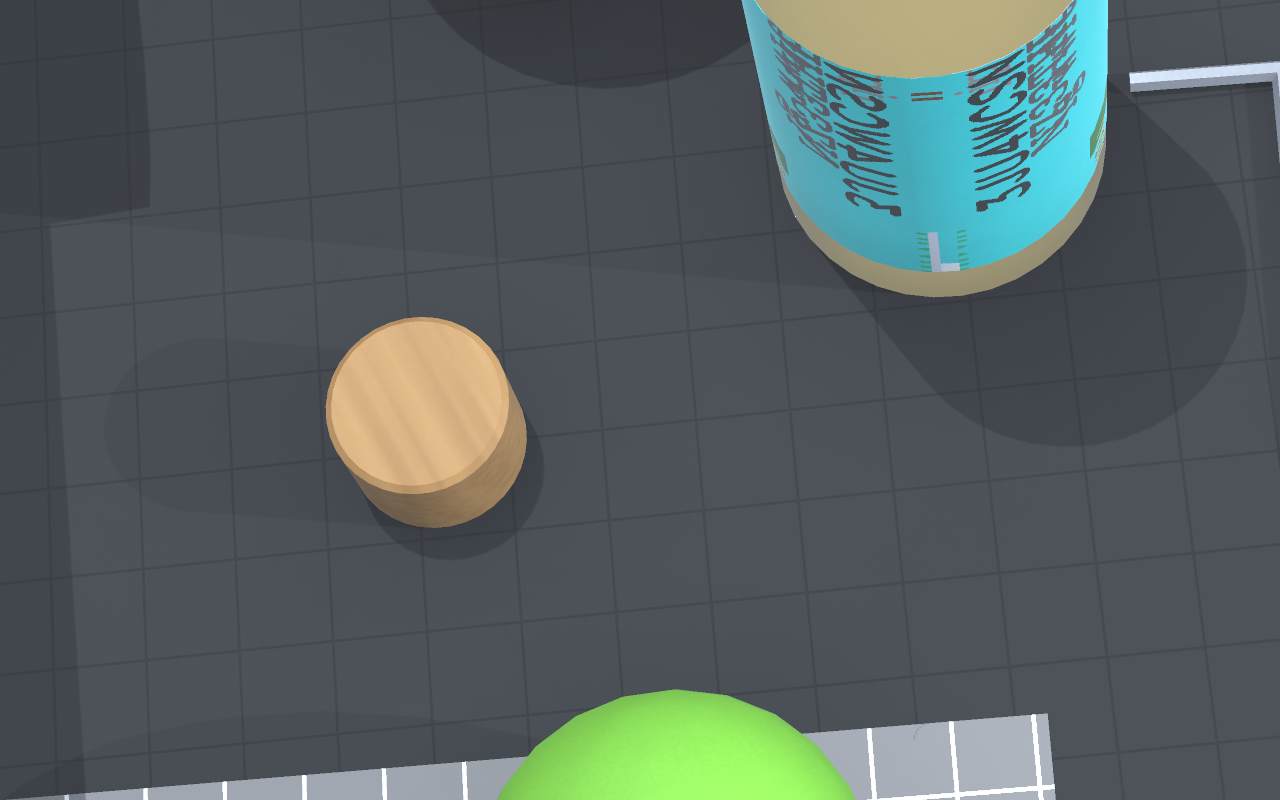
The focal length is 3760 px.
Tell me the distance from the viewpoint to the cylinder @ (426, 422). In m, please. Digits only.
0.712
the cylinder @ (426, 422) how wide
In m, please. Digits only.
0.035
